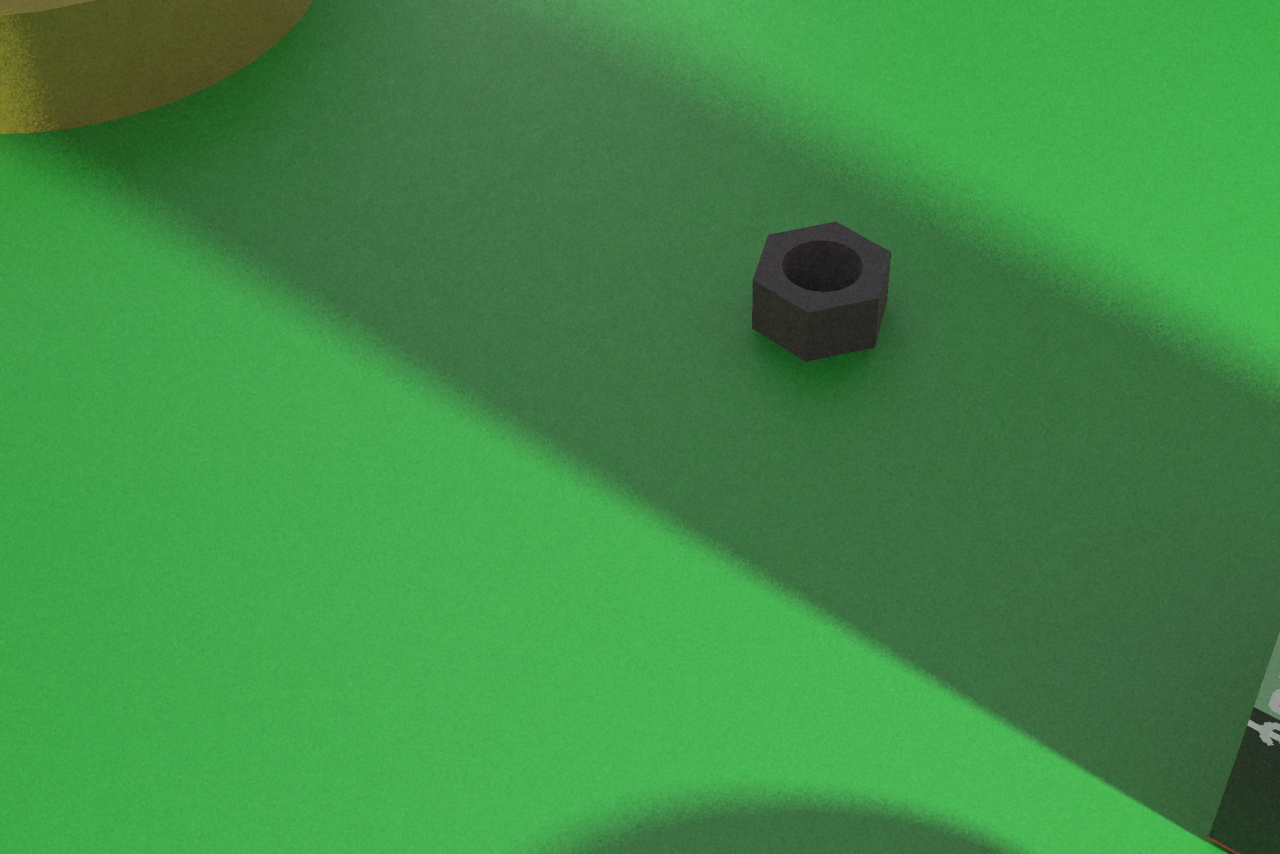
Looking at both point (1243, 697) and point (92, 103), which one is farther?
point (92, 103)

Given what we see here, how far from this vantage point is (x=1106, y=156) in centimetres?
30.6

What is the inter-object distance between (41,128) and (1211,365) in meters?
0.205

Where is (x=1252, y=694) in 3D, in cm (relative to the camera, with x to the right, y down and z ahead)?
(7.7, 3.4, 22.6)

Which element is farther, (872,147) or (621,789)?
(872,147)

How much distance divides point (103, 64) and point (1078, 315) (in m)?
0.174

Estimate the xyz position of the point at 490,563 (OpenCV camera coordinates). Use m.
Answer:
(-0.021, 0.019, 0.246)

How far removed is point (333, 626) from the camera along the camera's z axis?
23.9cm

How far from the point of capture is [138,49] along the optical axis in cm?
31.7

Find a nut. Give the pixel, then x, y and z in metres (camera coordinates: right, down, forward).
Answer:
(820, 270), at (0.028, -0.025, 0.281)

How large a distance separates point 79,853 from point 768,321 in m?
0.124

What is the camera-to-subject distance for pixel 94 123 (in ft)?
1.060

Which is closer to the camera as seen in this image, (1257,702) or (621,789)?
(1257,702)

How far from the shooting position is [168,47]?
12.62 inches

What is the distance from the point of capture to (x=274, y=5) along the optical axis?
33.6 centimetres

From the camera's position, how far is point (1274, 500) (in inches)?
9.81

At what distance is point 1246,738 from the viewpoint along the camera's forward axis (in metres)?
0.196
